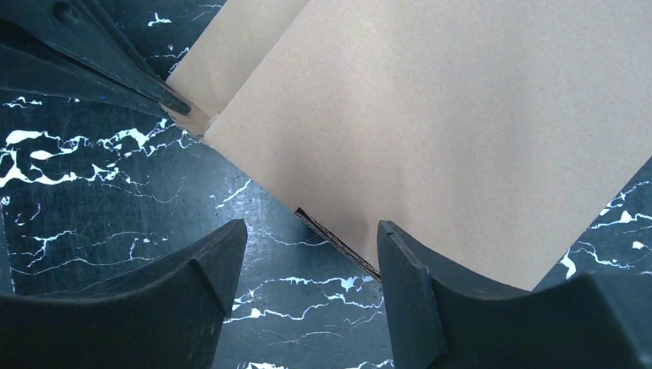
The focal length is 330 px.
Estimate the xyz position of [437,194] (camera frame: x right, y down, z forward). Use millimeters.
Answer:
(56, 3, 167)

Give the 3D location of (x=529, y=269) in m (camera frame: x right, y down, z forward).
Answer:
(0.105, 0.042, 0.171)

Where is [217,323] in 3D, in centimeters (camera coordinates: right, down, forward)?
(-3.6, 4.5, 11.1)

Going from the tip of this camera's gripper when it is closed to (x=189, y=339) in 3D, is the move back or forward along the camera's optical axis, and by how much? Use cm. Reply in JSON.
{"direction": "back", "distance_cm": 6.3}

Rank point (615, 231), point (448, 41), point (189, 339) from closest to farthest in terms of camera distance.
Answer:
point (189, 339)
point (448, 41)
point (615, 231)

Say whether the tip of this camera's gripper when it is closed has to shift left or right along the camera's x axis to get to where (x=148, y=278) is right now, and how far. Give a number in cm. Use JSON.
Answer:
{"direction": "left", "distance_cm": 3.6}

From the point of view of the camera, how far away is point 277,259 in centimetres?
23.5

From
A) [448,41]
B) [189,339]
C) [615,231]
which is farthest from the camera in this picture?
[615,231]

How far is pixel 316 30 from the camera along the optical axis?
16.2 cm

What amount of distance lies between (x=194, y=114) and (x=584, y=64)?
0.727ft

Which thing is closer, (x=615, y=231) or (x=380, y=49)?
(x=380, y=49)

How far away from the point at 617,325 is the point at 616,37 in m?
0.196

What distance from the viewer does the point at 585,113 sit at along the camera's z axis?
166 mm

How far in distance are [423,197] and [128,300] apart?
0.451 ft

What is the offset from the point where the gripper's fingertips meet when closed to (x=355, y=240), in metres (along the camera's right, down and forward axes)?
(0.023, 0.009, 0.020)

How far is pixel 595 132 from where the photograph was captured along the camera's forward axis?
167 mm

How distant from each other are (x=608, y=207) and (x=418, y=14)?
0.189 metres

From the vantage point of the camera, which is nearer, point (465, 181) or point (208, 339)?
point (208, 339)

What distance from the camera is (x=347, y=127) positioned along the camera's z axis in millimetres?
165

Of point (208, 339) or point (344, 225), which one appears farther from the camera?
point (344, 225)

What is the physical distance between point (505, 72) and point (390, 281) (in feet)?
0.395

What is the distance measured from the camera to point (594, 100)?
166mm

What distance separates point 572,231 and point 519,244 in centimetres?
2.9

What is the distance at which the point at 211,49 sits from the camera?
0.223 meters

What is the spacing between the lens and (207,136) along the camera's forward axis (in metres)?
0.167

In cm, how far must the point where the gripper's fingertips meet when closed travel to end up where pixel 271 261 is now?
9.7

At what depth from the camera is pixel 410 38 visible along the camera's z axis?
16.2 centimetres
